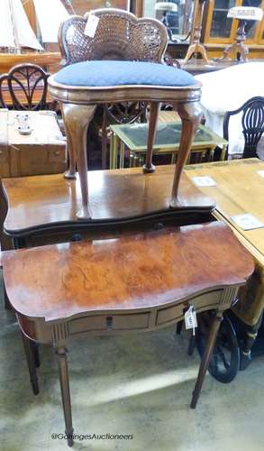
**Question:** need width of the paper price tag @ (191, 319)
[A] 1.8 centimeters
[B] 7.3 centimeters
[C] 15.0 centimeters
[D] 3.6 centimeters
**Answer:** D

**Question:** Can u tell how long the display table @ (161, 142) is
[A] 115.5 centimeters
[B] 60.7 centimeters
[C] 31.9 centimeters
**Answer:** B

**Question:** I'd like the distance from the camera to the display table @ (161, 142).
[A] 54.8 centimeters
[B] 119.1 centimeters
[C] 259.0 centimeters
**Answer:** C

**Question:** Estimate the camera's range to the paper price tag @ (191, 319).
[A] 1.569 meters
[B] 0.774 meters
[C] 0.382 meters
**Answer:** A

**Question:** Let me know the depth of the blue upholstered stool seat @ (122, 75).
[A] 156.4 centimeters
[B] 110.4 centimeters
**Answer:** A

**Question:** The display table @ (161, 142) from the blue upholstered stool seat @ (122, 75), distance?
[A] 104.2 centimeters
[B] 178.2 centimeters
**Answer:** A

